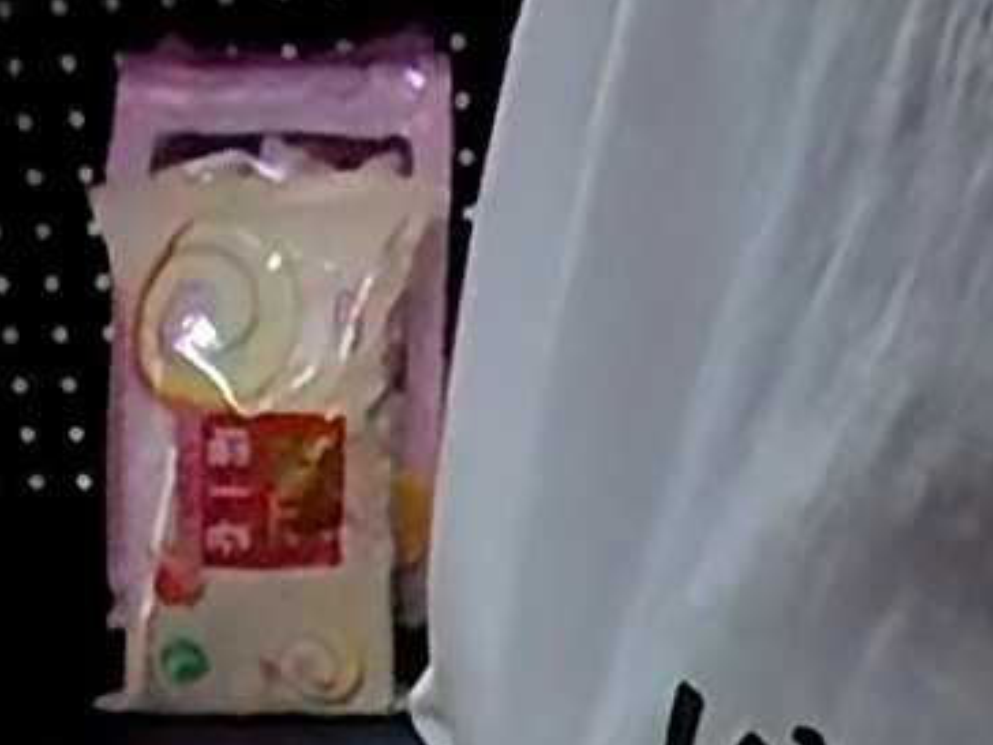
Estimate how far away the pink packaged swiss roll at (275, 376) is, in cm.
75.6
